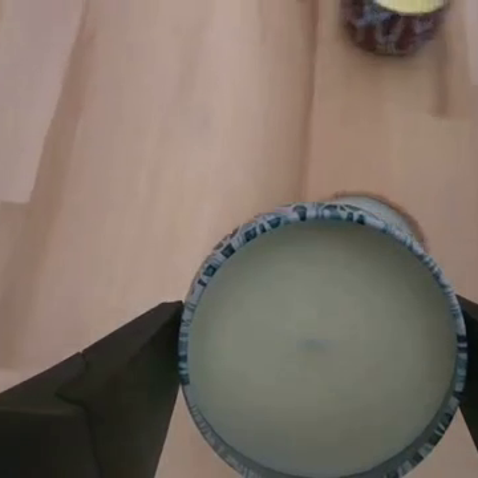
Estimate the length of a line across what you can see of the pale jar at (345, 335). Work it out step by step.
Real size: about 5.9 cm
Endpoints: (179, 335), (465, 335)
Apparent size = 465 - 179 = 286 px
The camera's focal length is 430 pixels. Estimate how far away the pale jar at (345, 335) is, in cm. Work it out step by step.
Depth = focal length * real size / apparent size = 430 * 5.9 / 286 = 8.9 cm
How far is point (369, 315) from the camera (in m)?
0.090
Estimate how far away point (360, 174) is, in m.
0.232
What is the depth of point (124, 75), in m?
0.242
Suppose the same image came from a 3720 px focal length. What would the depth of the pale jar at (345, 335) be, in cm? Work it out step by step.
Depth = focal length * real size / apparent size = 3720 * 5.9 / 286 = 76.7 cm
